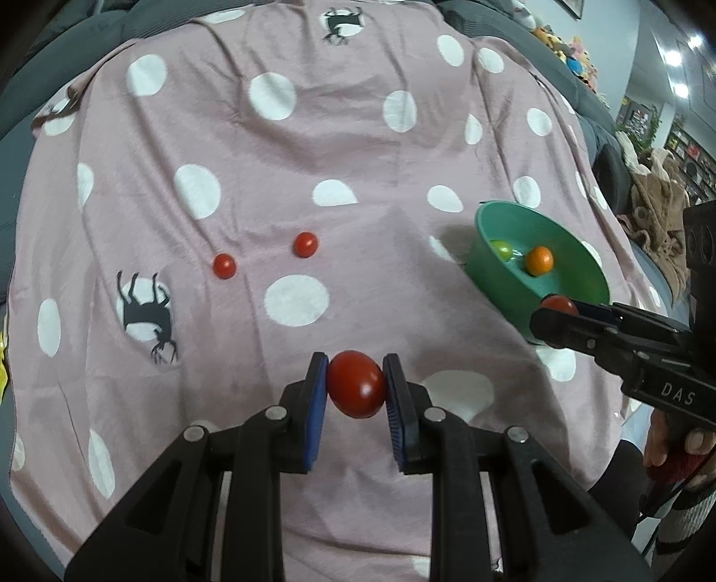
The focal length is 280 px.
Question: Is the point at column 390, row 246 nearer the camera than the dark red oval tomato @ column 356, row 391 is?
a: No b: Yes
Answer: a

Question: Give me the depth of the point at column 209, row 186.
a: 278 mm b: 175 mm
Answer: a

Question: Give me the depth of the point at column 201, row 330.
a: 336 mm b: 782 mm c: 221 mm d: 513 mm
Answer: c

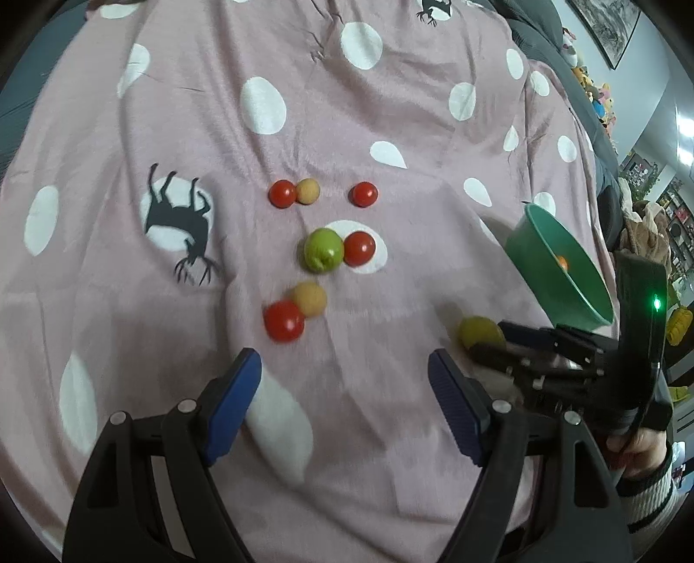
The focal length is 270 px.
Question: Is the blanket @ column 391, row 108 nearer the camera than the point at column 201, row 289 is?
a: Yes b: No
Answer: b

Question: Give me the depth of the tan ball @ column 309, row 298.
a: 375 mm b: 185 mm c: 91 mm
Answer: b

Question: Give me the depth of the red tomato @ column 284, row 321.
a: 79 mm b: 38 mm c: 351 mm d: 167 mm
Answer: d

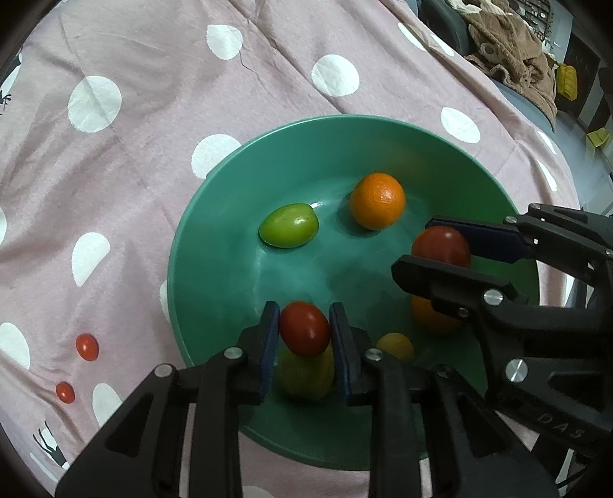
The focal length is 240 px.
Question: Is the small red tomato @ column 305, row 334 nearer the camera than the small yellow fruit @ column 397, row 346 is?
a: No b: Yes
Answer: b

Question: Give me the depth of the green bowl @ column 215, row 238.
a: 139 mm b: 298 mm
Answer: a

Question: Give me the depth of the green fruit @ column 288, row 225.
a: 170 mm b: 54 mm c: 301 mm d: 96 mm
Answer: a

